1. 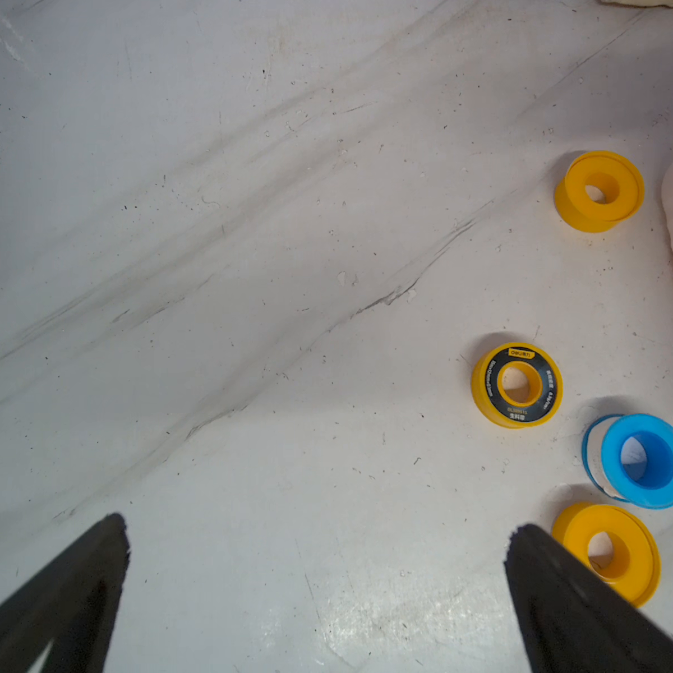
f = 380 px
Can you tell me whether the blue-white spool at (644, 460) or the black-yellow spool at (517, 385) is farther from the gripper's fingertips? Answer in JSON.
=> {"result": "blue-white spool"}
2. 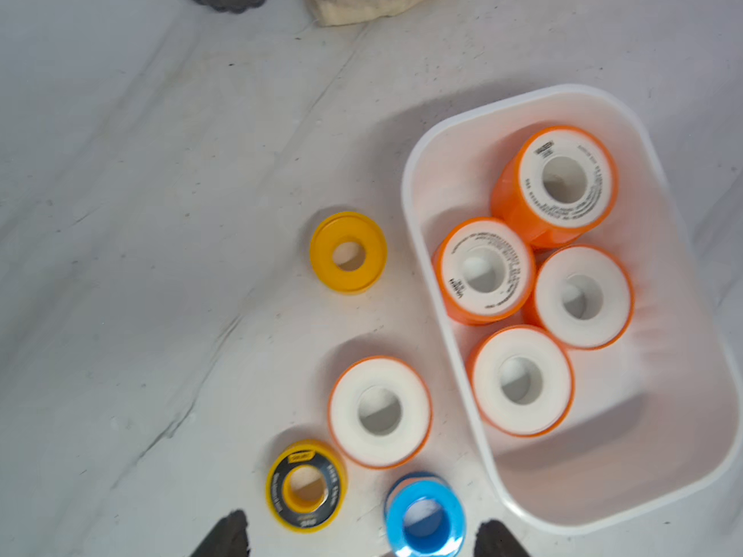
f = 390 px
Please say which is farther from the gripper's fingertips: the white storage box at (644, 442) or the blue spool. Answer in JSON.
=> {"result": "white storage box"}
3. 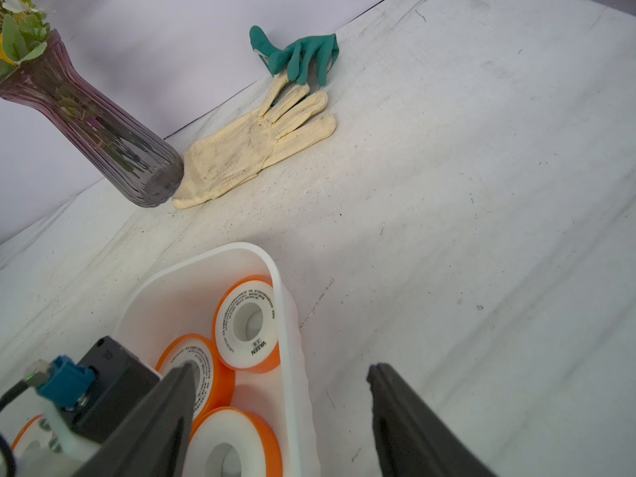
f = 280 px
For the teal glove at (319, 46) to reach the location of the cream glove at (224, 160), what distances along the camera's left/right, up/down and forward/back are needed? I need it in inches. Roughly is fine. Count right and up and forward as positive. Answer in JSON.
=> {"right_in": -5, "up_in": -6, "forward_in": 1}
